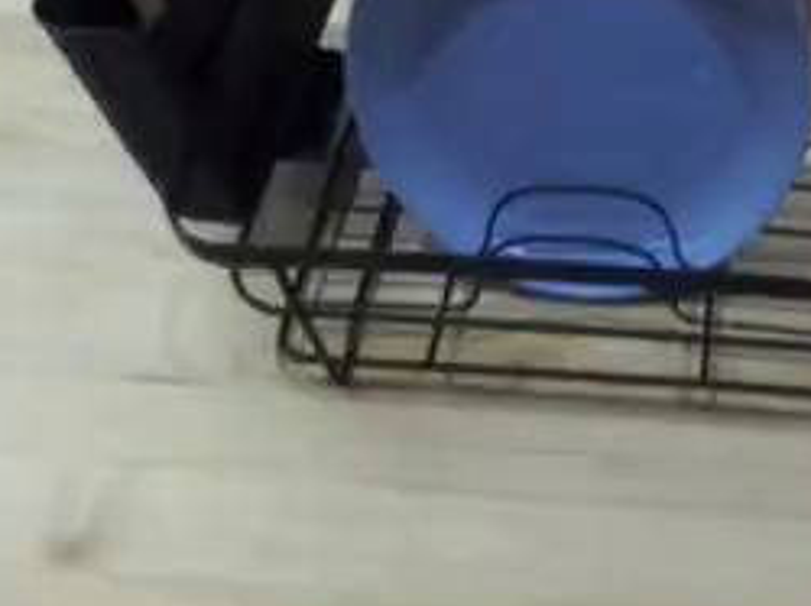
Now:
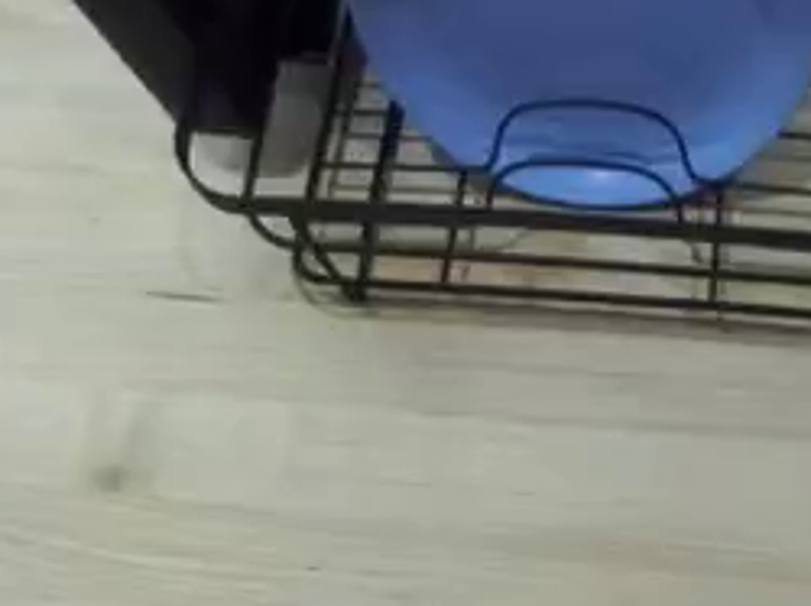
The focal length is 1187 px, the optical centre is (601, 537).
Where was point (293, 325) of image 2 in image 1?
[273, 407]
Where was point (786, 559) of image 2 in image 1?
out of view
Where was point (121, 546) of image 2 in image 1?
out of view
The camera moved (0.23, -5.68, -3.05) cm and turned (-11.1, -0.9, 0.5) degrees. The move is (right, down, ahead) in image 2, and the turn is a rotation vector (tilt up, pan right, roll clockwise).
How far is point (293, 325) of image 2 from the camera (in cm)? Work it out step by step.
In image 1: (273, 407)
Lens distortion: small
Corrected for the turn = (273, 407) rotated by (11.1, 0.9, -0.5) degrees = (278, 170)
Parallax in y = 170 − 325 = -155 px
Pixels from centre = 170 − 537 = -367 px
Depth = (focal length × move down − pixels from centre × move ahead) ÷ parallax = (1187 × (-5.68) − (-367) × (-3.05)) ÷ (-155) = (-6742.16 − 1119.35) ÷ (-155) = -7861.51 ÷ (-155) = 50.7 cm
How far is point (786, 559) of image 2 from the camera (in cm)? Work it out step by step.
In image 1: out of view, so can't triangulate
Depth ≈ 46.6 cm
